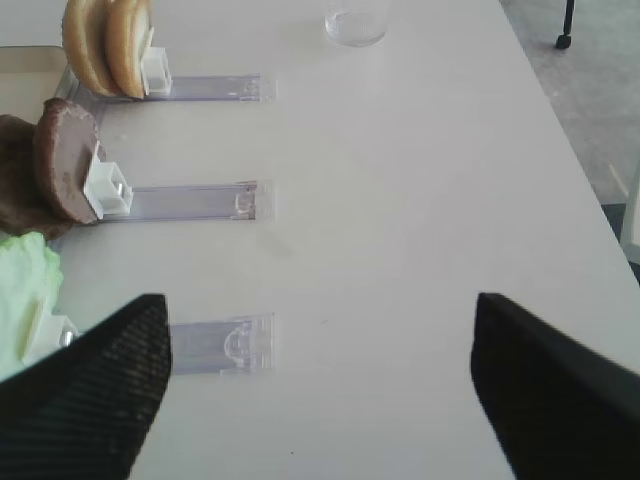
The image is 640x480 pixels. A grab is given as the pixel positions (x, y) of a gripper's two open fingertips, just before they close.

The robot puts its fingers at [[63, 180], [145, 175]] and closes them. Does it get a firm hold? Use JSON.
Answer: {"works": false, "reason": "finger_hits_object"}

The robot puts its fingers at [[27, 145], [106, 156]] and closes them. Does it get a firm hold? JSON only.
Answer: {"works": true}

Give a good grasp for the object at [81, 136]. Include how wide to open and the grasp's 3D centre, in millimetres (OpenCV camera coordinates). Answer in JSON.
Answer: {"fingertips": [[24, 143], [110, 145]], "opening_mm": 61, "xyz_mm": [-182, -57, 350]}

